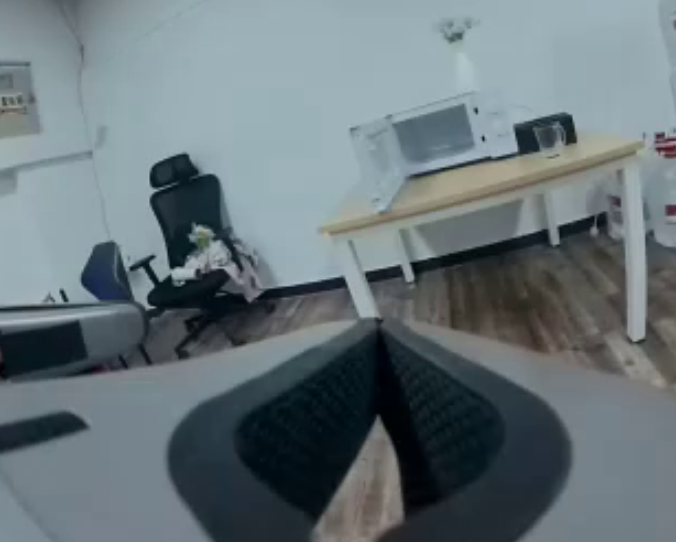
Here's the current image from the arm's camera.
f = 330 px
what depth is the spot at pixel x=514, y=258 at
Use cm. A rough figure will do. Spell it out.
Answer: one hundred eighty-seven centimetres
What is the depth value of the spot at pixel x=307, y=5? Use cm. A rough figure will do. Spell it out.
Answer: one hundred fifty-five centimetres
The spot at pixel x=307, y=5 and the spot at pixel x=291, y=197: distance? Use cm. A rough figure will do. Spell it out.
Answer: one hundred twenty-two centimetres
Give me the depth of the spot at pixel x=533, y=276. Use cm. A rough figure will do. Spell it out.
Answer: one hundred sixty-six centimetres
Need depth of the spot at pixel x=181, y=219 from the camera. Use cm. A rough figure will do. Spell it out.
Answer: two hundred twenty-six centimetres
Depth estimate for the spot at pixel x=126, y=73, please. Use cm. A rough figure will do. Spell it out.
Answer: two hundred eight centimetres
